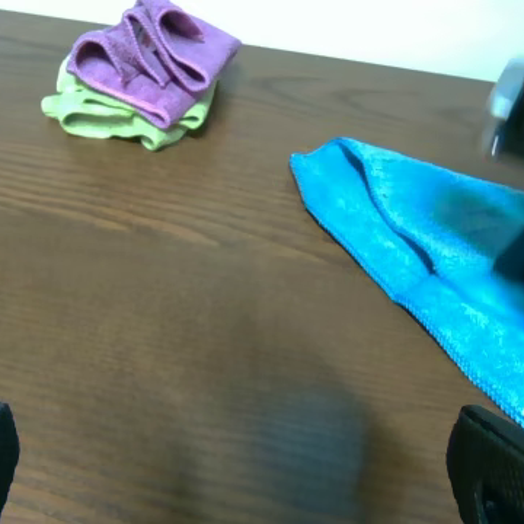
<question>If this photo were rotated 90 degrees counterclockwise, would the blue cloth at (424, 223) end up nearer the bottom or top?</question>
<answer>top</answer>
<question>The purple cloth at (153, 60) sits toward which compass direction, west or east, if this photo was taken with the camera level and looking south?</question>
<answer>east</answer>
